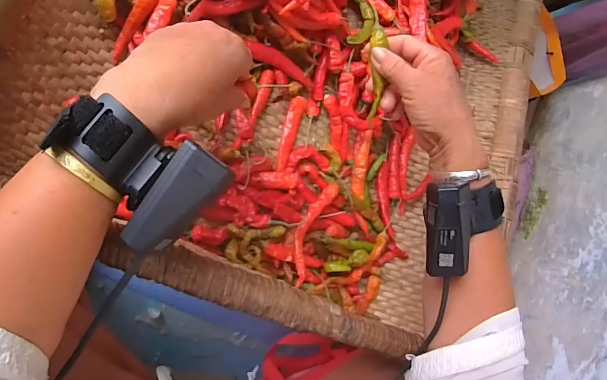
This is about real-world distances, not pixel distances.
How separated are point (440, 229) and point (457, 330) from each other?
10.0 cm

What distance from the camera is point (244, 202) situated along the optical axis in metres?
0.397

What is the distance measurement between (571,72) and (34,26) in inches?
39.15

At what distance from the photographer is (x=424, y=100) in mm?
315

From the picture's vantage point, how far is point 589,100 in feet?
2.509

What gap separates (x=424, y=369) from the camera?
1.045 feet

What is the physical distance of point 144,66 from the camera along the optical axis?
21.6 centimetres

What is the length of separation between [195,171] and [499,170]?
40.4 centimetres

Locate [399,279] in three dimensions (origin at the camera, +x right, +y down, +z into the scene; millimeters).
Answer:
(117, 107, 480)

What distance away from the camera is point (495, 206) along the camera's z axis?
0.309 m

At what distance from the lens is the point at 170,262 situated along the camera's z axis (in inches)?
10.96

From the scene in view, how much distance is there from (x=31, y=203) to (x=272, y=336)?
65.0 centimetres

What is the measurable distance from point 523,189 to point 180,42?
2.652 feet

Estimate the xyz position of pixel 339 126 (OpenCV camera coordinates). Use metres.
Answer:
(0.040, -0.069, 0.452)

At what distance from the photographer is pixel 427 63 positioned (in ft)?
1.058

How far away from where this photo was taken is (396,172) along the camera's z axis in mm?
497

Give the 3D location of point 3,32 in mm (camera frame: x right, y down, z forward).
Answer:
(-218, -114, 228)
